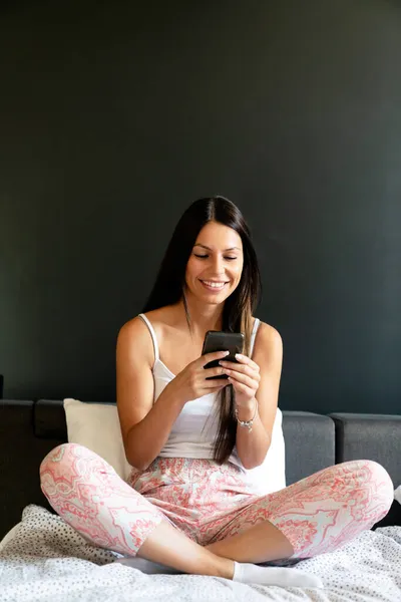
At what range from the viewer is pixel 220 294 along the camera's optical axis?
7.48ft

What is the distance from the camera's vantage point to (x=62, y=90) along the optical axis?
123 inches

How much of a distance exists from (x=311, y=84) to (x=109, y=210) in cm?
96

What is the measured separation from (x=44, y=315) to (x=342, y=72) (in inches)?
60.9

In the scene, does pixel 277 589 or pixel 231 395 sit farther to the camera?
pixel 231 395

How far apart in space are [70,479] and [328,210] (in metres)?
1.77

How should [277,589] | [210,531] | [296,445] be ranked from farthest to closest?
[296,445] > [210,531] > [277,589]

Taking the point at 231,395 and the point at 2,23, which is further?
the point at 2,23

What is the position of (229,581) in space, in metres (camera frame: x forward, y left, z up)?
(1.69, -0.06, -0.61)

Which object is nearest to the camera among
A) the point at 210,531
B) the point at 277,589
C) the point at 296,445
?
the point at 277,589

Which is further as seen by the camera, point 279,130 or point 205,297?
point 279,130

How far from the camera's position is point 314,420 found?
2738 mm

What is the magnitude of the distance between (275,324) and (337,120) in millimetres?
865

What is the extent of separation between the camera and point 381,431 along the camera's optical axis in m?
2.76

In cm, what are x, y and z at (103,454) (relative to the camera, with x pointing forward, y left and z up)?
(248, 31, -48)

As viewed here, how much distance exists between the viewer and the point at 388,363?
3115mm

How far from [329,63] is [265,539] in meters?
2.07

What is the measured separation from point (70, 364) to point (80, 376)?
0.06 meters

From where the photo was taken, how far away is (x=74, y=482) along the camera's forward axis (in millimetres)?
1768

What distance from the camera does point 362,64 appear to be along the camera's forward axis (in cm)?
319

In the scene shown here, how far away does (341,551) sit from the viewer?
2078mm

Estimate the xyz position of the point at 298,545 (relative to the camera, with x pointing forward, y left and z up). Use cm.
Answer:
(183, -23, -57)

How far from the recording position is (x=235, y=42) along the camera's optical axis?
3.17 m
